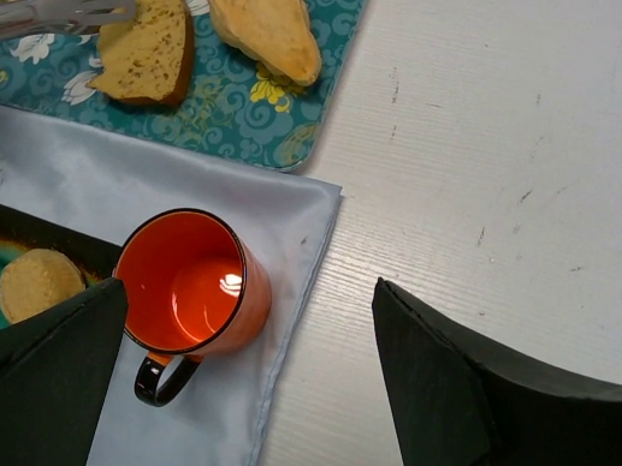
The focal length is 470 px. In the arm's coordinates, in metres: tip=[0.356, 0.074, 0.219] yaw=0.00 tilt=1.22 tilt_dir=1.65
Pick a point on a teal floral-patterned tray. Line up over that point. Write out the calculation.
Teal floral-patterned tray: at (242, 114)
Going straight down, the gripper lands at: (318, 350)
Offset right in the image ≈ -0.059 m
Offset up in the image ≈ 0.195 m
Image right, in the arm's axes = (cos(yaw), sin(yaw)) = (cos(0.00), sin(0.00)) = (1.000, 0.000)
Image up, in the arm's axes = (-sin(yaw), cos(yaw)) = (0.000, 1.000)
Move = offset right * image right + offset up * image up = -0.059 * (1.000, 0.000) + 0.195 * (0.000, 1.000) = (-0.059, 0.195) m
Goal = tip + move = (0.356, 0.074) + (-0.059, 0.195) = (0.297, 0.269) m
Distance to move = sqrt((-0.059)^2 + 0.195^2) = 0.204 m
Lined up before moving (within 0.02 m)? 0.204 >= 0.02, so no
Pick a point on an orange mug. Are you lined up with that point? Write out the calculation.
Orange mug: at (197, 288)
Going straight down, the gripper lands at: (318, 350)
Offset right in the image ≈ -0.090 m
Offset up in the image ≈ 0.046 m
Image right, in the arm's axes = (cos(yaw), sin(yaw)) = (cos(0.00), sin(0.00)) = (1.000, 0.000)
Image up, in the arm's axes = (-sin(yaw), cos(yaw)) = (0.000, 1.000)
Move = offset right * image right + offset up * image up = -0.090 * (1.000, 0.000) + 0.046 * (0.000, 1.000) = (-0.090, 0.046) m
Goal = tip + move = (0.356, 0.074) + (-0.090, 0.046) = (0.266, 0.120) m
Distance to move = sqrt((-0.090)^2 + 0.046^2) = 0.101 m
Lined up (within 0.02 m)? 0.101 >= 0.02, so no
